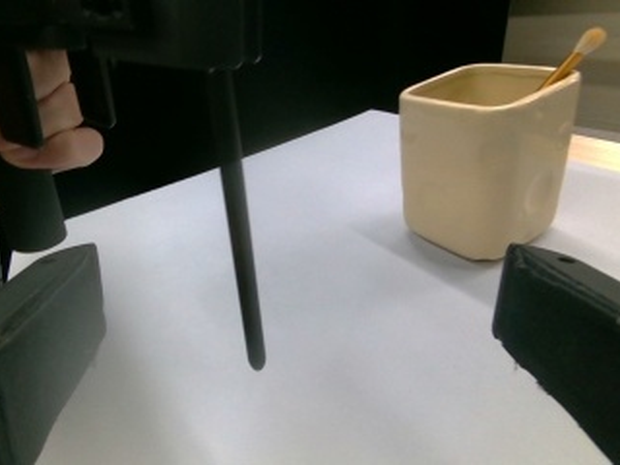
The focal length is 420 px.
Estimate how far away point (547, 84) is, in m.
0.254
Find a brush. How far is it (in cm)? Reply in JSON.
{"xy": [593, 37], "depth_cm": 23.5}
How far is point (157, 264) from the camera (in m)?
0.366
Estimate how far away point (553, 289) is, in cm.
7.5
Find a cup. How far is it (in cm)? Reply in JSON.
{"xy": [489, 126], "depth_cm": 23.0}
